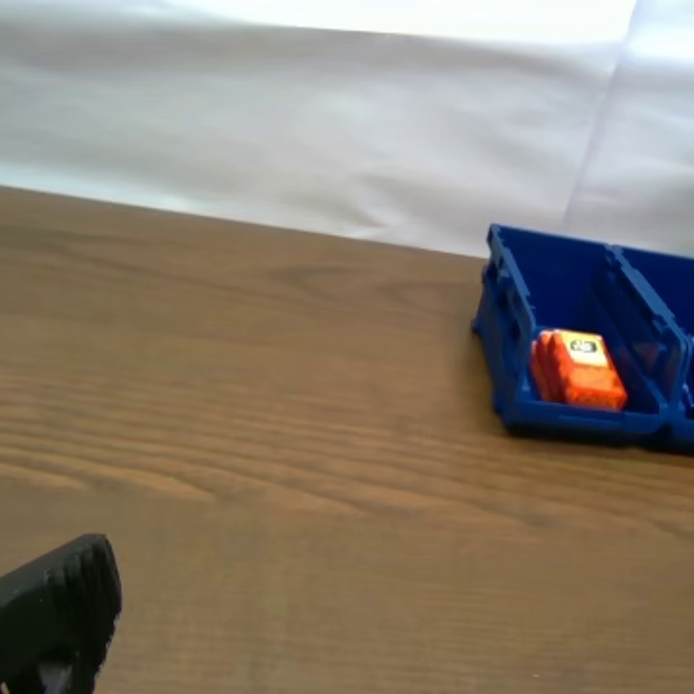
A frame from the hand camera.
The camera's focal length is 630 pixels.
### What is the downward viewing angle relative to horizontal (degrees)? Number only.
33

